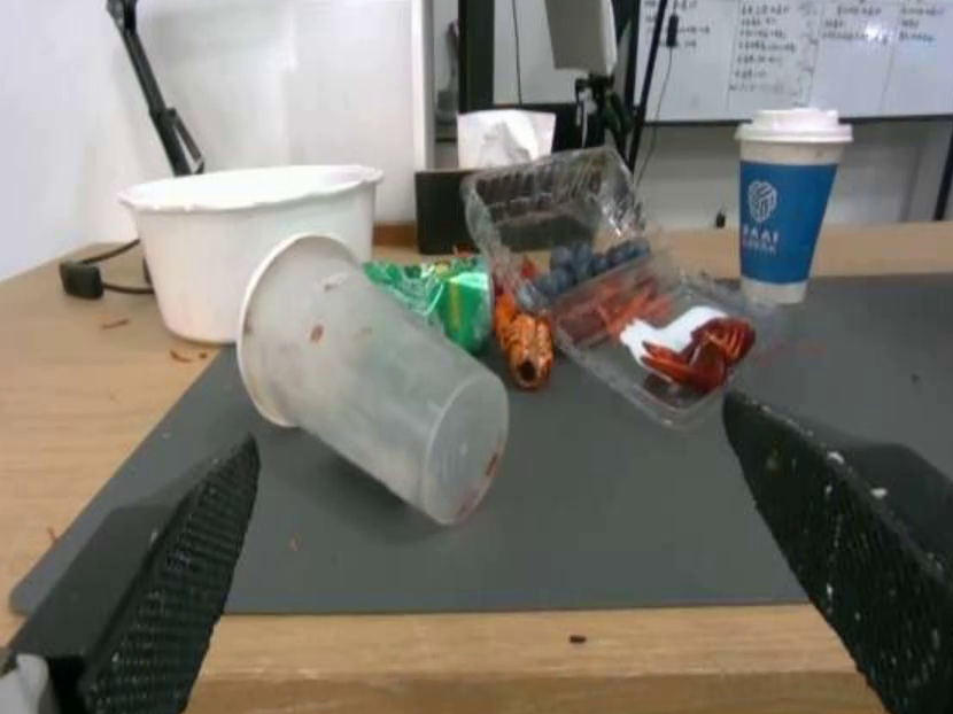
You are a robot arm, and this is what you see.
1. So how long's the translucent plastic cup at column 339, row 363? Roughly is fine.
Roughly 15cm.
